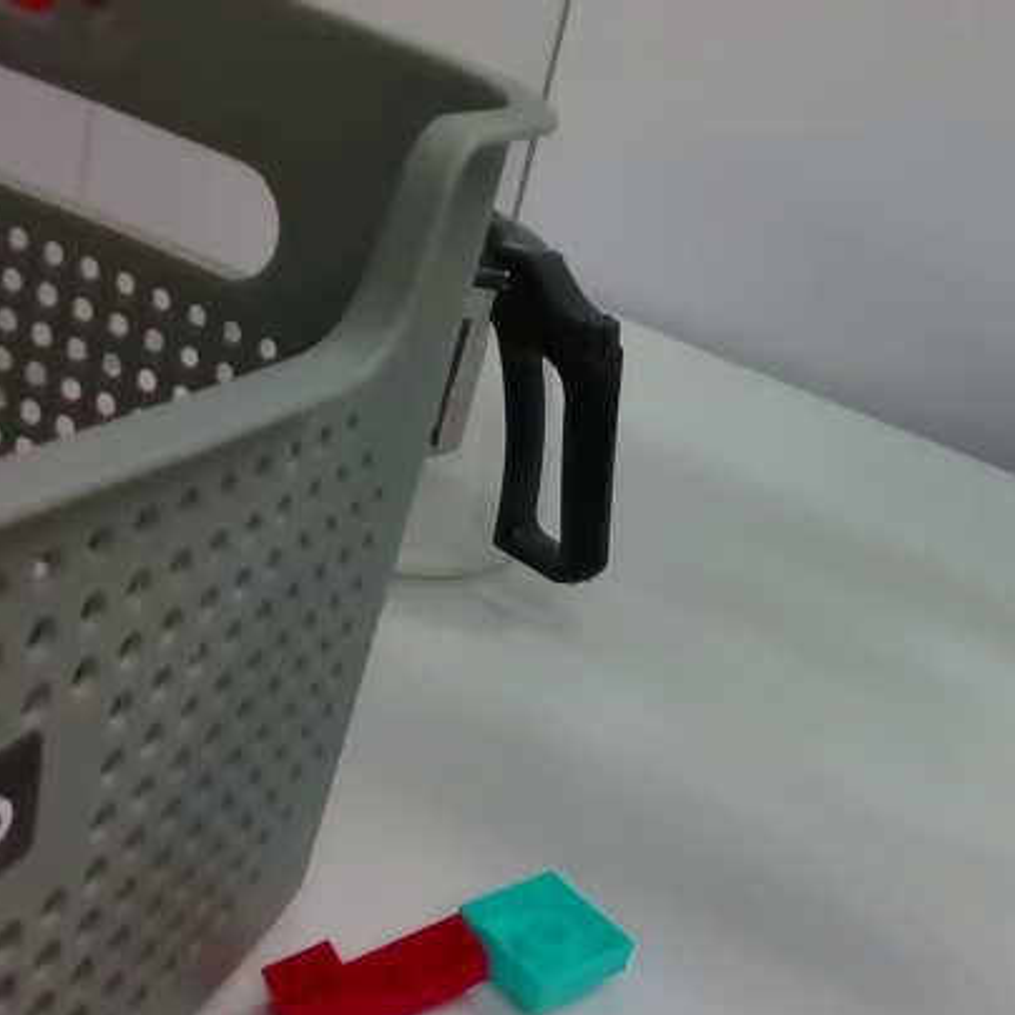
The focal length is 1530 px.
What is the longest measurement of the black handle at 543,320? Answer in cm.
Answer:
About 10.9 cm.
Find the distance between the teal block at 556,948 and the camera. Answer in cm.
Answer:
About 36.8 cm.
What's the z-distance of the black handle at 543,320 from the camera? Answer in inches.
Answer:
About 19.4 in.
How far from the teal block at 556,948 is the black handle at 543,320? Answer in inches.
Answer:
About 8.5 in.
